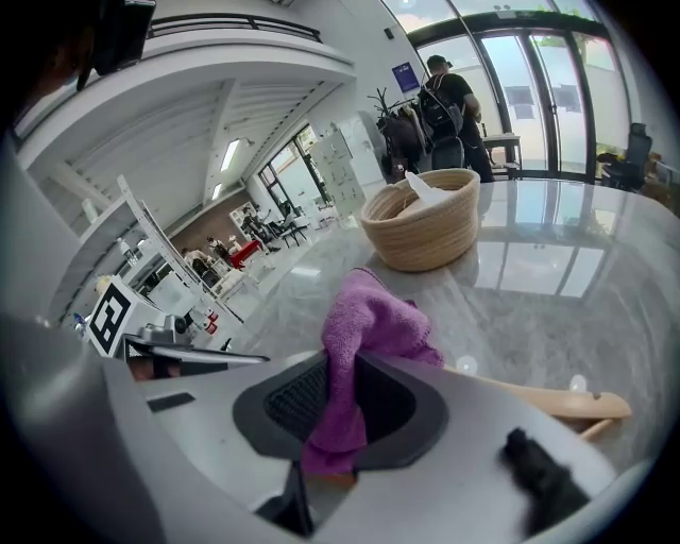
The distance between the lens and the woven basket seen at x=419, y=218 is 16 centimeters.
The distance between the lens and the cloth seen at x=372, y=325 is 10 centimeters.
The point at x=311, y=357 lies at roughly 9 centimeters from the camera.
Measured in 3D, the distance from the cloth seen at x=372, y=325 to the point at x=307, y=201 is 451 centimeters.
